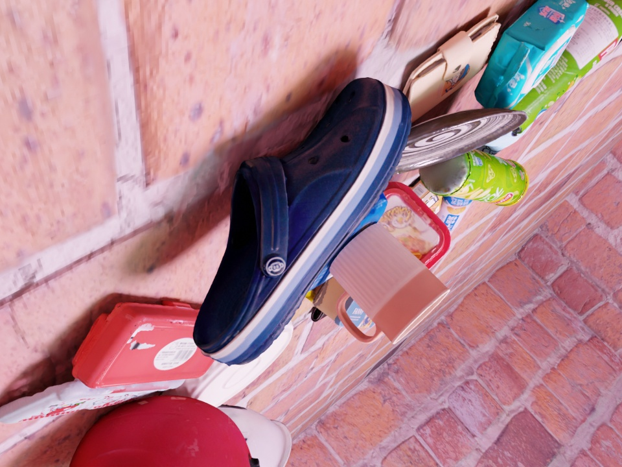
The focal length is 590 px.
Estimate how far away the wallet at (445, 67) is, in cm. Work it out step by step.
Opposite edges: (409, 103), (499, 23)
Real span across the line of sight ≈ 11.7 cm
Span in pixels = sqrt((499 - 409)^2 + (103 - 23)^2) = 120 px
Depth = focal length * real span / span in pixels = 590 * 11.7 / 120 = 57.5 cm
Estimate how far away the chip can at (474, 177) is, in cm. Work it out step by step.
Opposite edges: (419, 170), (528, 187)
Real span across the line of sight ≈ 15.1 cm
Span in pixels = sqrt((528 - 419)^2 + (187 - 170)^2) = 110 px
Depth = focal length * real span / span in pixels = 590 * 15.1 / 110 = 81.0 cm
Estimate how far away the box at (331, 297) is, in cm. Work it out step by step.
Opposite edges: (321, 284), (363, 329)
Real span across the line of sight ≈ 9.4 cm
Span in pixels = sqrt((363 - 321)^2 + (329 - 284)^2) = 62 px
Depth = focal length * real span / span in pixels = 590 * 9.4 / 62 = 89.5 cm
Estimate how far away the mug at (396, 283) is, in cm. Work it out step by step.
Opposite edges: (347, 244), (423, 319)
Real span across the line of sight ≈ 11.6 cm
Span in pixels = sqrt((423 - 347)^2 + (319 - 244)^2) = 107 px
Depth = focal length * real span / span in pixels = 590 * 11.6 / 107 = 64.0 cm
